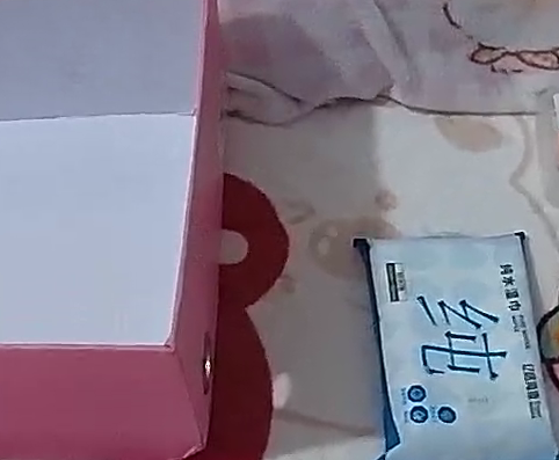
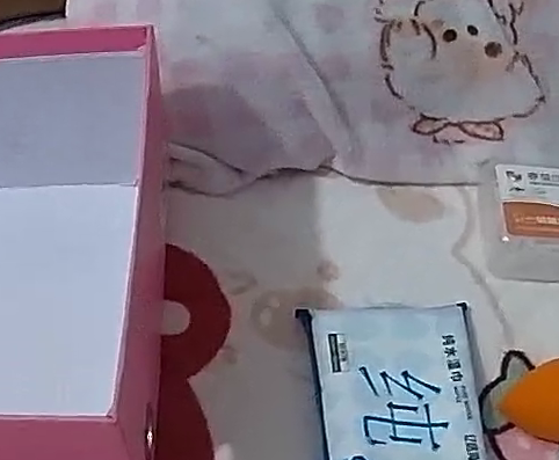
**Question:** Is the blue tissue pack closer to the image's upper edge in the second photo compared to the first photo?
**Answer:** no

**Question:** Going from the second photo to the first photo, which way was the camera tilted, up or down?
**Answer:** down

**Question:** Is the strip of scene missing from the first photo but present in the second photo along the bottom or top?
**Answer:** top

